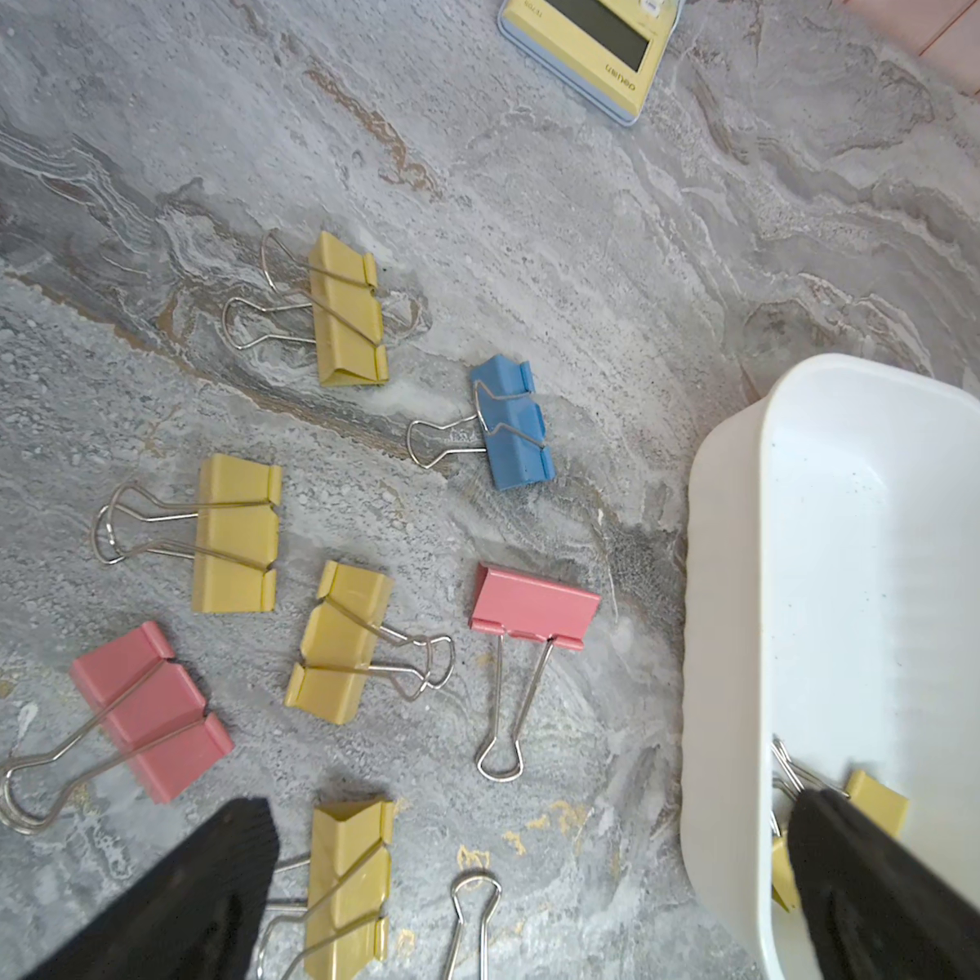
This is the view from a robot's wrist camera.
Based on the hand-eye camera, up or down to aim at the yellow calculator?
up
Is the yellow clip at (x=336, y=644) found on the right side of the jaws from the camera's view? Yes or no?
no
Estimate how much forward motion is left before the fingertips draw level with the white storage box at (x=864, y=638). Give it in centimetres.
roughly 17.0 centimeters
How far the fingers are from the pink clip at (x=526, y=607)? Give it in centimetres.
roughly 12.9 centimeters
From the wrist camera, does the yellow calculator show up left or right of the gripper?
right
